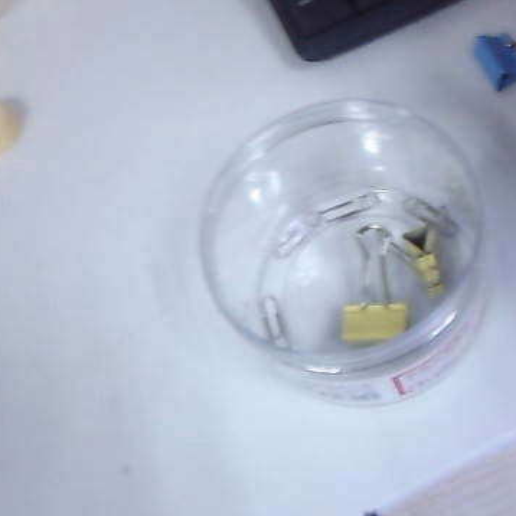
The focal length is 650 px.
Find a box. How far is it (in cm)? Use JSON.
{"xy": [342, 254], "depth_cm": 28.6}
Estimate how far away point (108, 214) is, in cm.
32.5
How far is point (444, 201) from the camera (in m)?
0.27
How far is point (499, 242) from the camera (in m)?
0.27
